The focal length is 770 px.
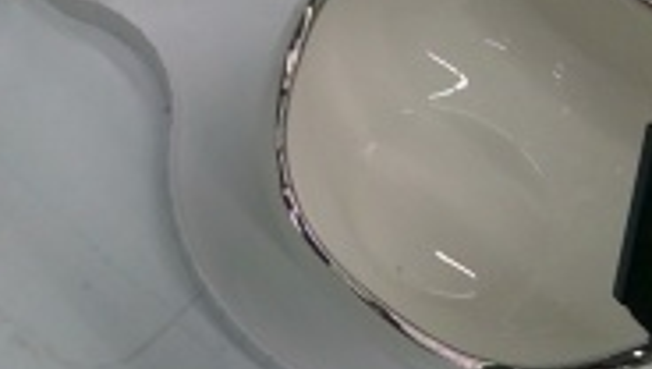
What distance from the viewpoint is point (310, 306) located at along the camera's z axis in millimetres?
251

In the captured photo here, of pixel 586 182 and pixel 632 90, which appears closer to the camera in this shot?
pixel 632 90

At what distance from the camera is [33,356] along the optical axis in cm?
23.9

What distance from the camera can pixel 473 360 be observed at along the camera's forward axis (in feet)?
0.649

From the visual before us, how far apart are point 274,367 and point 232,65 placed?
106mm

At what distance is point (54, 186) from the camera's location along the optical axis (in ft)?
0.858

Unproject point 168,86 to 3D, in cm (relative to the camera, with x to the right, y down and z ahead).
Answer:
(-5.7, -3.5, 27.3)

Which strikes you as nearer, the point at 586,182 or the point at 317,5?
the point at 317,5

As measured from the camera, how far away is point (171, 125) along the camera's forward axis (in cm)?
26.7

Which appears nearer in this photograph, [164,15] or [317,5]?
[317,5]

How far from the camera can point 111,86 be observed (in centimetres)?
28.1

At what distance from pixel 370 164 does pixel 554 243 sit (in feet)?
0.203

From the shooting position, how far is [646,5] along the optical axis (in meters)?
0.193

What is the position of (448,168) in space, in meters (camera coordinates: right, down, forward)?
(0.040, -0.006, 0.275)

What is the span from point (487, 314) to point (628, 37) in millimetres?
91

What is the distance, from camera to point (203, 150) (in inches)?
10.37

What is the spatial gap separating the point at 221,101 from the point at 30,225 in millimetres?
80

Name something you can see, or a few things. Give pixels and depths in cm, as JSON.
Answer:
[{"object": "bowl", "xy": [515, 140], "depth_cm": 27.5}]
